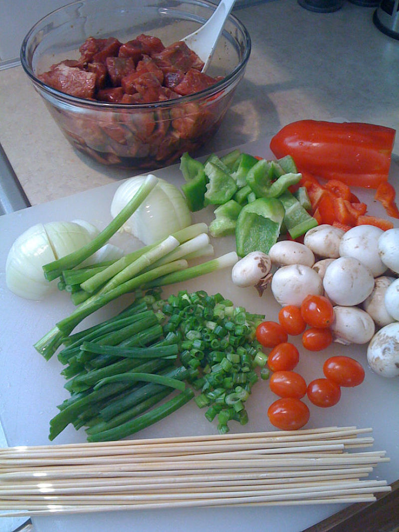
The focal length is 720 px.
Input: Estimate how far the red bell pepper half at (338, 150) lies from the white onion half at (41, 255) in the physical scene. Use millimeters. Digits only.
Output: 264
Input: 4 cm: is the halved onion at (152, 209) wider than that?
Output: yes
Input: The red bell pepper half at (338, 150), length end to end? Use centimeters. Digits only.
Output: 10.4
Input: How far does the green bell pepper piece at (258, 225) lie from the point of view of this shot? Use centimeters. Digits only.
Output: 57.5
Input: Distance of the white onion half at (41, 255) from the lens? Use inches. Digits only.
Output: 21.2
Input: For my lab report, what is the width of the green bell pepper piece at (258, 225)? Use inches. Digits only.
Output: 1.4
